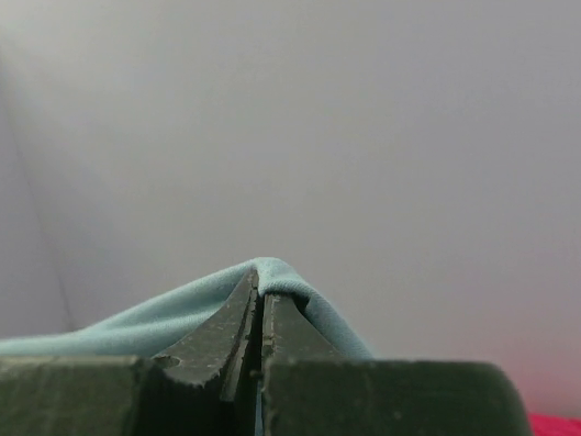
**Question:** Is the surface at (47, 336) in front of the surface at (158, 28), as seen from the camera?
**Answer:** No.

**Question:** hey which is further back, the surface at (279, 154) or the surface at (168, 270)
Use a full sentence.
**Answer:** Of the surface at (279, 154) and the surface at (168, 270), the more remote from the camera is the surface at (168, 270).

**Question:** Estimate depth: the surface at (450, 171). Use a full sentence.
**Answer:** The surface at (450, 171) has a depth from the camera of 0.724 meters.

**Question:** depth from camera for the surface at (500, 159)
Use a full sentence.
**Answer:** The camera is separated from the surface at (500, 159) by 0.695 meters.

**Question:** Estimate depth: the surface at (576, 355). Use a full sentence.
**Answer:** Seen from the camera, the surface at (576, 355) lies at a depth of 0.758 meters.

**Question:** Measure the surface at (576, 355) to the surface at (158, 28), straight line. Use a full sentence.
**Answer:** The real-world distance between the surface at (576, 355) and the surface at (158, 28) is approximately 0.959 meters.

